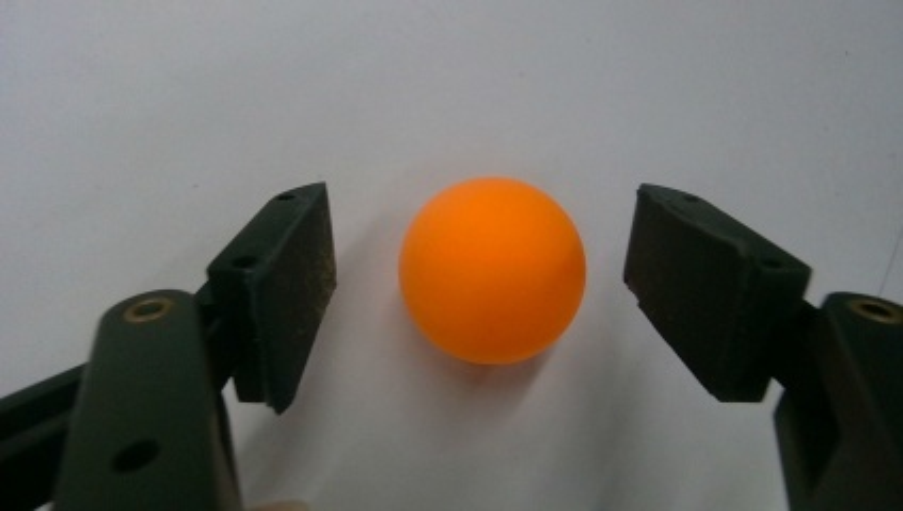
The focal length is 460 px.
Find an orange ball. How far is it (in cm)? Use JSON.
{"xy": [490, 260], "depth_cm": 8.3}
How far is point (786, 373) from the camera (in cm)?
7.1
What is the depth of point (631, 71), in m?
0.16
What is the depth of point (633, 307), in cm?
12.5
